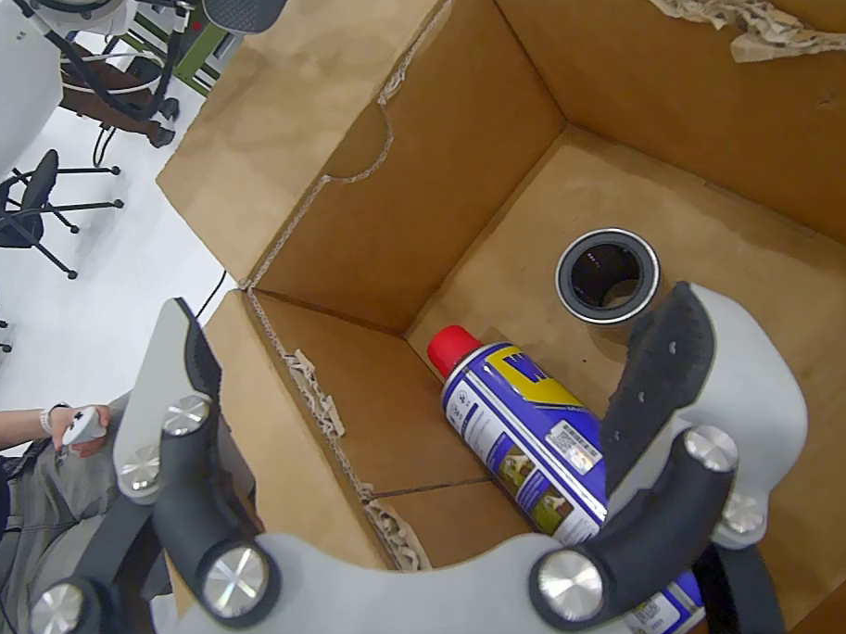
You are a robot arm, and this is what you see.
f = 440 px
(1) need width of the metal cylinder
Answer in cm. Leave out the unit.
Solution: 5.2
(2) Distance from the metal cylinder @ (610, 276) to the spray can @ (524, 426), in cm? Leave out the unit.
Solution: 10.1
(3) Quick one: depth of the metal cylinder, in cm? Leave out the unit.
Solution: 25.7
